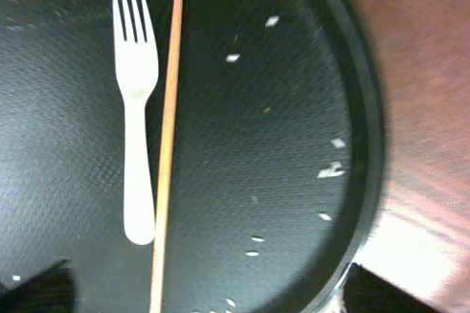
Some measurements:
The forward offset of the fork @ (133, 118) from the gripper's fingertips along the tool axis is 12.1 cm.
In the wrist camera image, pointing straight at the fork @ (133, 118) requires the gripper to move up.
The fork @ (133, 118) lies to the gripper's left.
